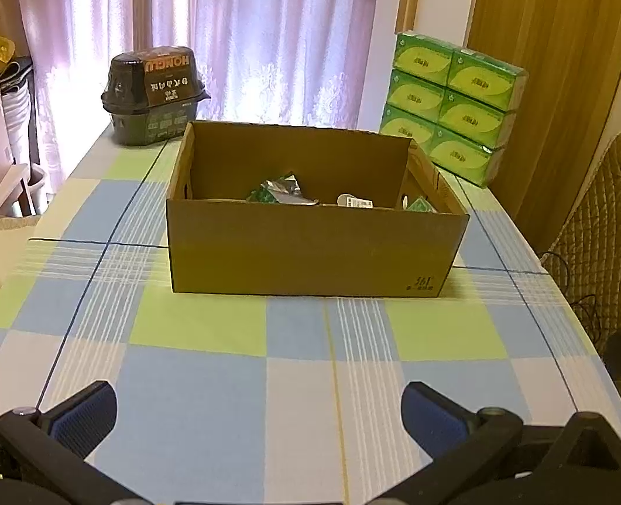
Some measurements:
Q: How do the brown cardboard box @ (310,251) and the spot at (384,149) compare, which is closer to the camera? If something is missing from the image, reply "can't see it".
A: The brown cardboard box @ (310,251)
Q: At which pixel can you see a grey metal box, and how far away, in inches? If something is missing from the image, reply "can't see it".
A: can't see it
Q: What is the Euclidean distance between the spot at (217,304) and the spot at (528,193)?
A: Approx. 42.3 in
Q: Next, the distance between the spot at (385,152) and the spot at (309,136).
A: Approx. 5.3 in
